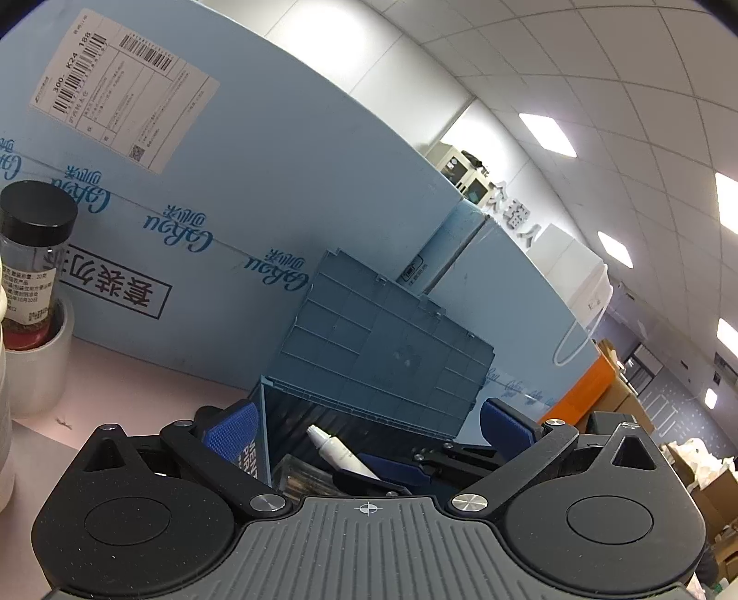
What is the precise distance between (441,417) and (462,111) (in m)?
4.197

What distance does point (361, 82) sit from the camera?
3.067 metres

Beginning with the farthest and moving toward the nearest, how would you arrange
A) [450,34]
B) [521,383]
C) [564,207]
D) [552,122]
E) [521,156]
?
[564,207]
[521,156]
[552,122]
[450,34]
[521,383]

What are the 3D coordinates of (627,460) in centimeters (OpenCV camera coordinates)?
(7.6, 4.2, 7.4)

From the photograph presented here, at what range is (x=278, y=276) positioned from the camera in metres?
0.265

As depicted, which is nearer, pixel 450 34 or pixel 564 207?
pixel 450 34

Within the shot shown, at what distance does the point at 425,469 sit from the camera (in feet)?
0.731

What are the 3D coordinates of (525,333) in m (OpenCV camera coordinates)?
(0.189, 0.017, 0.390)

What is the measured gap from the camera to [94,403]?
0.633 feet

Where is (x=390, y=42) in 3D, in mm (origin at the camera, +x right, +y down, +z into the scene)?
(224, -3004, 2858)

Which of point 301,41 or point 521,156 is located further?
point 521,156

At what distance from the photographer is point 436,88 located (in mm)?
3257

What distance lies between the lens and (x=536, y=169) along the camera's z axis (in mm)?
4064

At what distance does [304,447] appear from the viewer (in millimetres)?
258

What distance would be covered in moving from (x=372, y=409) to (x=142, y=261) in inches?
8.27

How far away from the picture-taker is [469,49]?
2417 mm

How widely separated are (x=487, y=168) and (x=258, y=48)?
14.522 ft

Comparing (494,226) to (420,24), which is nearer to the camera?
(494,226)

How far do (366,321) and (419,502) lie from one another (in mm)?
187

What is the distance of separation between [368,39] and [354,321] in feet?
12.903

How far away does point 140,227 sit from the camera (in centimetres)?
19.7

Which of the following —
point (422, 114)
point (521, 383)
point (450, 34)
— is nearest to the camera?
point (521, 383)

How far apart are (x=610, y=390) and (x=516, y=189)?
13.933 ft
